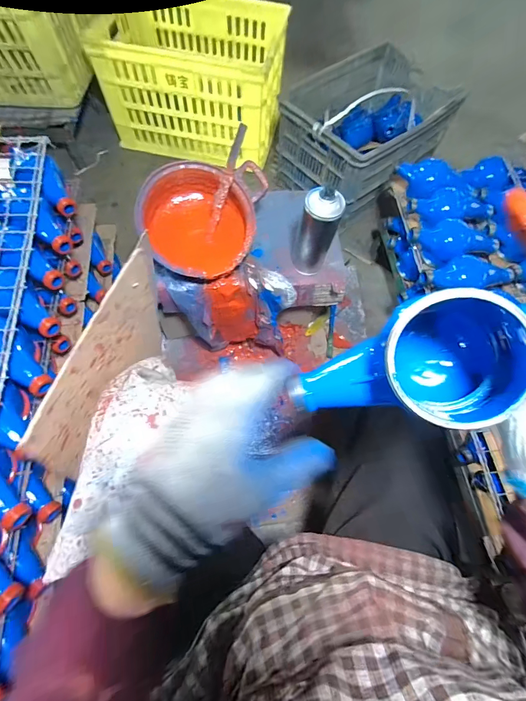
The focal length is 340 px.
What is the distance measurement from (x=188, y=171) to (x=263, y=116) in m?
0.580

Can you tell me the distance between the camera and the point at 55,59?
93.4cm

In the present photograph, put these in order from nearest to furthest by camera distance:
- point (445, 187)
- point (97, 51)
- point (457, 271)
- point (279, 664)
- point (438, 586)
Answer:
point (279, 664) → point (438, 586) → point (457, 271) → point (445, 187) → point (97, 51)

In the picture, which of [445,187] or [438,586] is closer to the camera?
[438,586]

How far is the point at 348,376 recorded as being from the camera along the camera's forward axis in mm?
239

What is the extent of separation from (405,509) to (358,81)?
48.48 inches

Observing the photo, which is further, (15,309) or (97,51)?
(97,51)

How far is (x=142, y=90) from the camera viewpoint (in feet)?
3.299

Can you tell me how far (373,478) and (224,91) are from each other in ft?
3.494

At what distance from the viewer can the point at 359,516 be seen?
0.444 m

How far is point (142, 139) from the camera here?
1.147 metres

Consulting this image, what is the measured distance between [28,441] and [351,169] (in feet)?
2.958

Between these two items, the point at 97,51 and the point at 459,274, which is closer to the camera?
the point at 459,274

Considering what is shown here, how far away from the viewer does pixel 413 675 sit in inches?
9.33

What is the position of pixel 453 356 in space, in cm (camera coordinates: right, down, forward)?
(13.9, 0.5, 24.9)

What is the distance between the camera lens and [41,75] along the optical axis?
0.959 meters

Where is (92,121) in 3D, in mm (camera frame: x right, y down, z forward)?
(-605, -812, 1203)

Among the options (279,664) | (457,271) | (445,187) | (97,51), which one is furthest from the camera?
(97,51)

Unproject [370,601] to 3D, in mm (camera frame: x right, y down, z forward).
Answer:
(111, 261, 353)

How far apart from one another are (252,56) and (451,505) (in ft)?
4.620

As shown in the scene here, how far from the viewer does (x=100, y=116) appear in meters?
1.205

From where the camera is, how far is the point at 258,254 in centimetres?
67.9

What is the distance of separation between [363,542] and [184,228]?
62.0 cm
